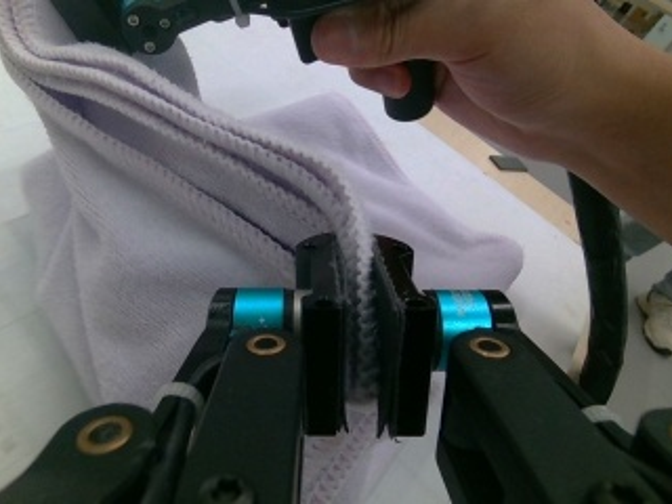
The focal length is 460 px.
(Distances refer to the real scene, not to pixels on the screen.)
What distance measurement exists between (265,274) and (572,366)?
22.7 centimetres

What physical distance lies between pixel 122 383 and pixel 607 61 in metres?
0.193

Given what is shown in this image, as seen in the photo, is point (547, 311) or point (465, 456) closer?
point (465, 456)

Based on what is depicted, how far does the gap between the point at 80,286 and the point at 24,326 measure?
0.035 meters

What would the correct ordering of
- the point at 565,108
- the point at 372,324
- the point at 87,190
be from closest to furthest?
the point at 372,324 < the point at 87,190 < the point at 565,108

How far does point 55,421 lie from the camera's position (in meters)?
0.151

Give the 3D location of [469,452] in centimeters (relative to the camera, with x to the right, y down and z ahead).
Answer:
(2.1, 3.2, 7.3)

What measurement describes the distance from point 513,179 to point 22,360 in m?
0.425

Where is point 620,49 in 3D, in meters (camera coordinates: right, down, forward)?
(0.096, -0.069, 0.160)

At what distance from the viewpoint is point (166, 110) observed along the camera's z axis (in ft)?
0.371

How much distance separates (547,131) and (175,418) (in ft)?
0.572

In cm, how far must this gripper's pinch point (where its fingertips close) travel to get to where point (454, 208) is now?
25.2

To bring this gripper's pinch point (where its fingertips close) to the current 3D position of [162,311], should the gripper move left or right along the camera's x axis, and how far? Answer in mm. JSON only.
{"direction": "left", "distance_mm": 57}

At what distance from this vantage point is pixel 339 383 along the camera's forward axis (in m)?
0.081

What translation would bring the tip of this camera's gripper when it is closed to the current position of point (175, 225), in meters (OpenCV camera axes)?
(-0.054, -0.016, 0.029)

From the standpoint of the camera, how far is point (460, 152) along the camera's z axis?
1.439 feet

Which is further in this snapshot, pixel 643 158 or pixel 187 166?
pixel 643 158

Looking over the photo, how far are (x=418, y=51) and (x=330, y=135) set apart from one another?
0.129 metres

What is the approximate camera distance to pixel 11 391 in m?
0.151

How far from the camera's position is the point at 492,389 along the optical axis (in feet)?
0.209

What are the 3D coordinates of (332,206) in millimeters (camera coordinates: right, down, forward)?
(-1, -11, 109)

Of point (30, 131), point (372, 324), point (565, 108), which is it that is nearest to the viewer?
point (372, 324)

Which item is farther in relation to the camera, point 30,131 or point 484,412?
point 30,131

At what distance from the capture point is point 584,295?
34.1 centimetres

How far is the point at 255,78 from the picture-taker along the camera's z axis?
360 millimetres

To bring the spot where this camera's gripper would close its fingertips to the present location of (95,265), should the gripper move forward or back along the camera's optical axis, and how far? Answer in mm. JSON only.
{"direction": "forward", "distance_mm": 32}

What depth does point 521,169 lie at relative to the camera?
483 millimetres
